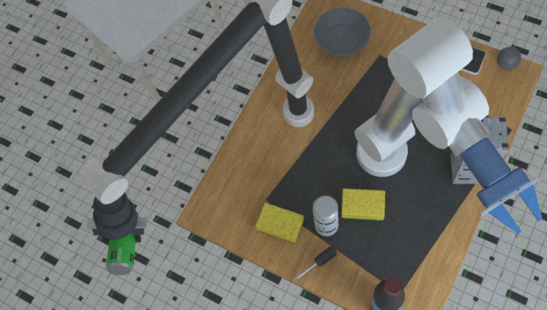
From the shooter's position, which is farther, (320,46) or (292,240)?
(320,46)

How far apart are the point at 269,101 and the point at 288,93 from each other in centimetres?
15.4

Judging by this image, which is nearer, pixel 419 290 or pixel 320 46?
pixel 419 290

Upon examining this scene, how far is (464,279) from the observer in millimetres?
2213

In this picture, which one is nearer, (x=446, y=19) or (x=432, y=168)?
(x=446, y=19)

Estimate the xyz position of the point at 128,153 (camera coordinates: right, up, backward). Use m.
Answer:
(-0.251, 0.003, -1.067)

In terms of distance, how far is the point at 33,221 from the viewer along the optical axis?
246.8 centimetres

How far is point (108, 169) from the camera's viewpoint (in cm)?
106.7

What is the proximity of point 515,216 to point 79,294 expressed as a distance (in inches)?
65.11

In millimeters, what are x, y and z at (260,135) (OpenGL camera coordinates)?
(-33, 47, -1524)

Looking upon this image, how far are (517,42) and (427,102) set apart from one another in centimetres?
175.2

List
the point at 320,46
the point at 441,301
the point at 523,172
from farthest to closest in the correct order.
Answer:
the point at 320,46 > the point at 441,301 > the point at 523,172

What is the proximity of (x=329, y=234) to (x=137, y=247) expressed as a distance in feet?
3.945

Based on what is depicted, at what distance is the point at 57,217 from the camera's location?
97.02 inches

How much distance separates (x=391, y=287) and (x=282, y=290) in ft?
3.879

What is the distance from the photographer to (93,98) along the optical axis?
8.754 feet

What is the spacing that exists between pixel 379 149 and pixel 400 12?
1.535m

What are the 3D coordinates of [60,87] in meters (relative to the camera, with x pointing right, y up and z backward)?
(-0.931, 0.295, -2.707)

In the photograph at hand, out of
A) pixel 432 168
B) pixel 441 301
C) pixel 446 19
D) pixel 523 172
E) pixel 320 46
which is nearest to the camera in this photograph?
pixel 446 19

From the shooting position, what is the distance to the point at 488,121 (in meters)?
1.263

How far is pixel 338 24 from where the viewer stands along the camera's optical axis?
5.317 feet

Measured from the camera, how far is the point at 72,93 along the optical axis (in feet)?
8.819

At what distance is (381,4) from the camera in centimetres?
271.3
